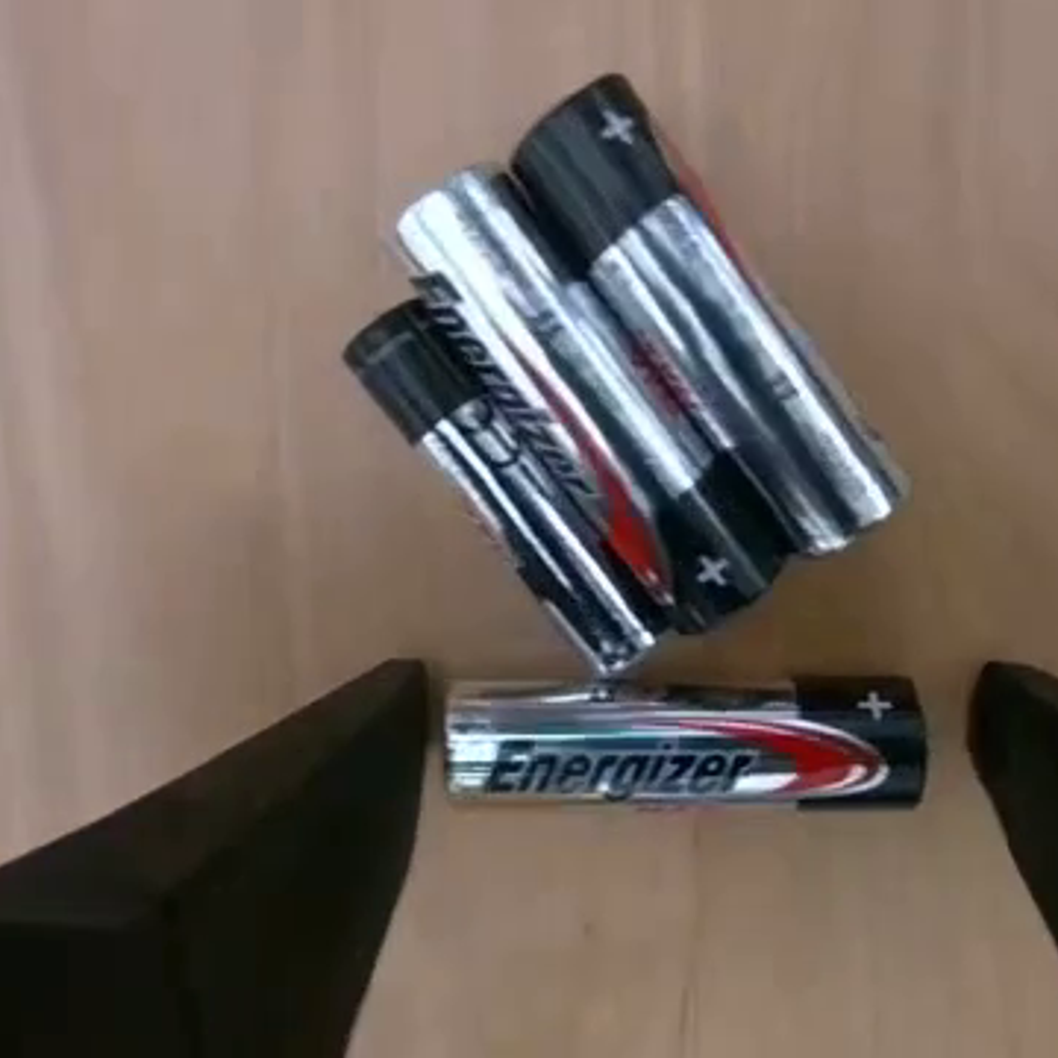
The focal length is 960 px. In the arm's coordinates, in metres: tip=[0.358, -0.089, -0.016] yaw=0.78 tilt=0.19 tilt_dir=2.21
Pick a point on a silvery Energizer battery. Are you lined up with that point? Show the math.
Silvery Energizer battery: pixel (677, 771)
Where the gripper would land: (727, 703)
Gap right in the picture: about -0.007 m
Gap up in the picture: about -0.001 m
Picture right, in the arm's axes = (cos(yaw), sin(yaw)) = (cos(0.78), sin(0.78)) = (0.711, 0.703)
Picture up, in the arm's axes = (-sin(yaw), cos(yaw)) = (-0.703, 0.711)
Move = gap right * picture right + gap up * picture up = -0.007 * (0.711, 0.703) + (-0.001) * (-0.703, 0.711) = (-0.004, -0.006) m
Goal = tip + move = (0.358, -0.089) + (-0.004, -0.006) = (0.354, -0.095) m
Length of the move = sqrt((-0.004)^2 + (-0.006)^2) = 0.007 m
Lined up (within 0.02 m)? 0.007 < 0.02, so yes
